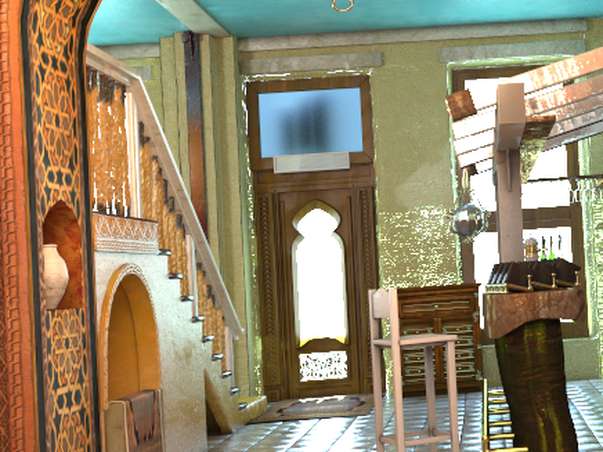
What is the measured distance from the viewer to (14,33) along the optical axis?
23.0 feet

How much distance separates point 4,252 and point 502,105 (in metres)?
3.02

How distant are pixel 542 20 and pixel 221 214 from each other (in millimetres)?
4482

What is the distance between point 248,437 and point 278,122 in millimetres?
4761

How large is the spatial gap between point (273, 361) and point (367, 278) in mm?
1509

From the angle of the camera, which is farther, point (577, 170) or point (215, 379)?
point (577, 170)

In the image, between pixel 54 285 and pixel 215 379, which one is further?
pixel 215 379

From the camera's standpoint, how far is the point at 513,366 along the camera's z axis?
26.4 feet

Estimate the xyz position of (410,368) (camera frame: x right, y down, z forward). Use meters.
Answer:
(1.31, 1.67, 13.81)

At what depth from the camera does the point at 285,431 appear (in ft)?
38.0

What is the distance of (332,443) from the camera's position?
34.3 feet

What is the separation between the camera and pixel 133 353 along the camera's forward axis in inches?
371

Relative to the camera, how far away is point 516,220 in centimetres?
903

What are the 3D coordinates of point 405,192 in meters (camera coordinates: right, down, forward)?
(1.29, -0.40, 14.44)

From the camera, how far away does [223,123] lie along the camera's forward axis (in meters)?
14.5

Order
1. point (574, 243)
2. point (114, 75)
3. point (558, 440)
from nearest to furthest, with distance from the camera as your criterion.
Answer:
point (558, 440) < point (114, 75) < point (574, 243)

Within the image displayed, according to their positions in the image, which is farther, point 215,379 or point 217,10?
point 217,10

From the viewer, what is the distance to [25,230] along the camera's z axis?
6.98 metres

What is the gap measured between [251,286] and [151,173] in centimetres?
502

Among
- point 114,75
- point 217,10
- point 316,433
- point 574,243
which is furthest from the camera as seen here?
point 574,243

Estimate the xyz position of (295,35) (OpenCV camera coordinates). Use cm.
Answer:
(-7, -231, 1465)

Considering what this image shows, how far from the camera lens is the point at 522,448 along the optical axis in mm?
8148

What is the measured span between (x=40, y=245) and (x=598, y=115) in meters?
5.94
